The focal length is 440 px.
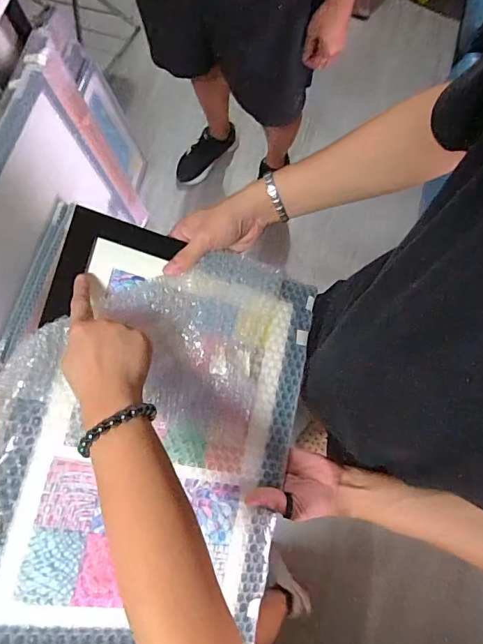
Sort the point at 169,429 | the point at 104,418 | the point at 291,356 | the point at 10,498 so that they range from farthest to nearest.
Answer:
the point at 291,356
the point at 169,429
the point at 10,498
the point at 104,418

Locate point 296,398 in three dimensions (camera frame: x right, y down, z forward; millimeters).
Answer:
(68, 94, 530)

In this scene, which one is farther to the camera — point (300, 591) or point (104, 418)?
point (300, 591)

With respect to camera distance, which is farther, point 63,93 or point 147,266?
point 63,93

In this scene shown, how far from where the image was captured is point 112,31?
5.837ft

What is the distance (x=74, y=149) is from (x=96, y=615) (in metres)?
1.029

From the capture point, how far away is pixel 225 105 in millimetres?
1498

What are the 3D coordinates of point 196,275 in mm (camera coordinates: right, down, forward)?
(-48, -50, 488)

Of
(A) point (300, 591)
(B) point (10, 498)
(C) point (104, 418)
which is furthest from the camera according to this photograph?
(A) point (300, 591)

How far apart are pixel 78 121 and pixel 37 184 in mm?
182

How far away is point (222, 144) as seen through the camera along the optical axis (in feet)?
5.260

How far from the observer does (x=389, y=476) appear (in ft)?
1.624

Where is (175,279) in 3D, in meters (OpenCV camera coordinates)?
(-0.071, -0.045, 0.480)

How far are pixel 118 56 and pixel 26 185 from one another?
3.238ft

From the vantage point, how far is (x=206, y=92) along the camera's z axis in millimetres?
1449

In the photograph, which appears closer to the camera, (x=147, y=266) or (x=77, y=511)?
(x=77, y=511)

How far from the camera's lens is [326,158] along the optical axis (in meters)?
0.472

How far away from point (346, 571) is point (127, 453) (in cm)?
136.1

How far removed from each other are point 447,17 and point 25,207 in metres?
1.879

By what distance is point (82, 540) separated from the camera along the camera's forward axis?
0.429 m

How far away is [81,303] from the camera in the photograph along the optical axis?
42.5cm

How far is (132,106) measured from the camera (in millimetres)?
1898

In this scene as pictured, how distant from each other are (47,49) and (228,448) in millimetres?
898
